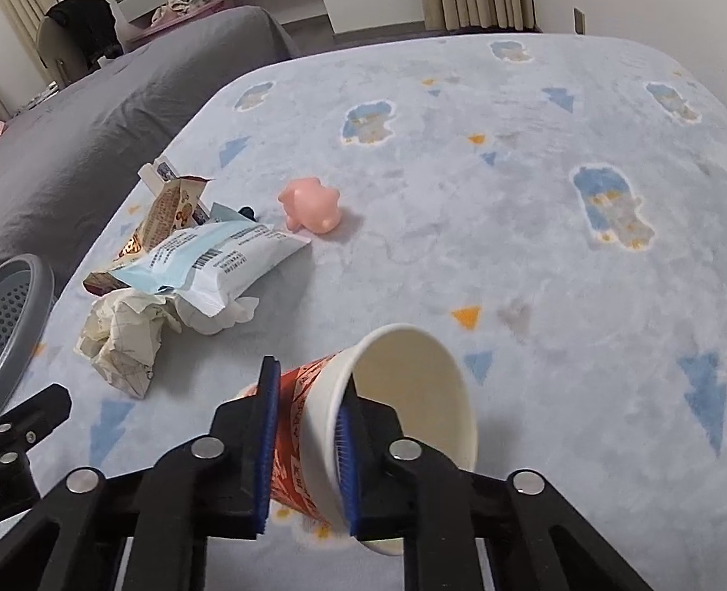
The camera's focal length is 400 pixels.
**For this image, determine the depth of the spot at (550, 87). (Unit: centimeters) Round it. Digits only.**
35

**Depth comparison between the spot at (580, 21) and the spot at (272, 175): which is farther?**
spot at (580, 21)

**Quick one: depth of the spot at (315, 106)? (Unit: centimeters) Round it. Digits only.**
41

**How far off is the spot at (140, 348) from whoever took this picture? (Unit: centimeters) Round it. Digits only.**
20

